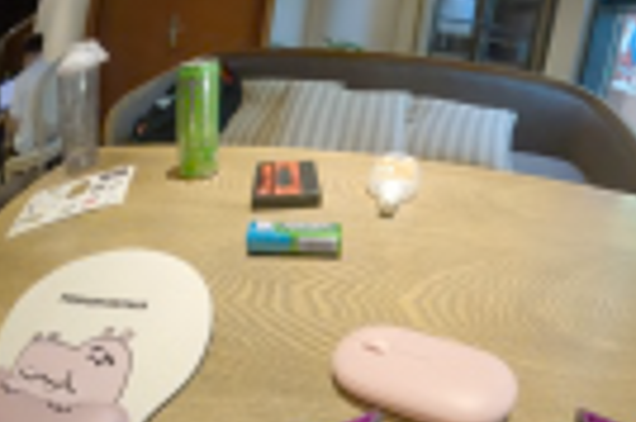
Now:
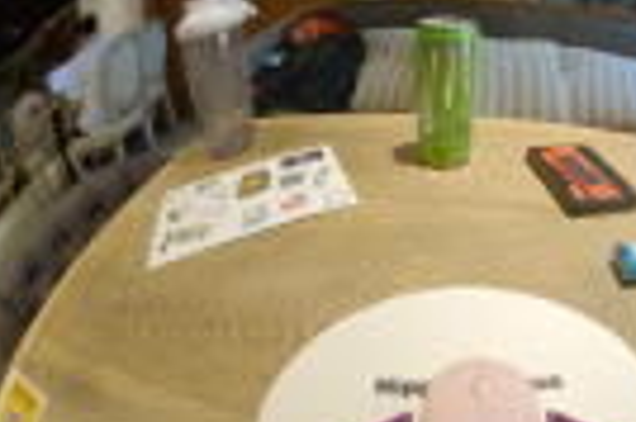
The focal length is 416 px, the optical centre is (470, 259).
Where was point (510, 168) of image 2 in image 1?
[237, 180]
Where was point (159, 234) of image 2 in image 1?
[18, 218]
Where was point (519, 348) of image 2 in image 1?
[138, 284]
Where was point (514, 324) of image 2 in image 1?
[146, 271]
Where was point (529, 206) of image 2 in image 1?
[228, 203]
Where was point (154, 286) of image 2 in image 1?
[3, 247]
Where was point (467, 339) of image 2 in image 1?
[116, 277]
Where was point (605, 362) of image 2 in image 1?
[183, 299]
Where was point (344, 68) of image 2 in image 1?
hidden
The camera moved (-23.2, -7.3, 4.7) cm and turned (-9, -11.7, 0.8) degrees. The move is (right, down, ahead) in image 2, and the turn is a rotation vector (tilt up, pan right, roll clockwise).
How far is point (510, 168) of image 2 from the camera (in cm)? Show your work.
Match in image 1: (237, 180)
Lens distortion: too large to triangulate
Depth ≈ 42.8 cm
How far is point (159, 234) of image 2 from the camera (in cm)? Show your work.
Match in image 1: (18, 218)
Lens distortion: too large to triangulate
Depth ≈ 32.5 cm
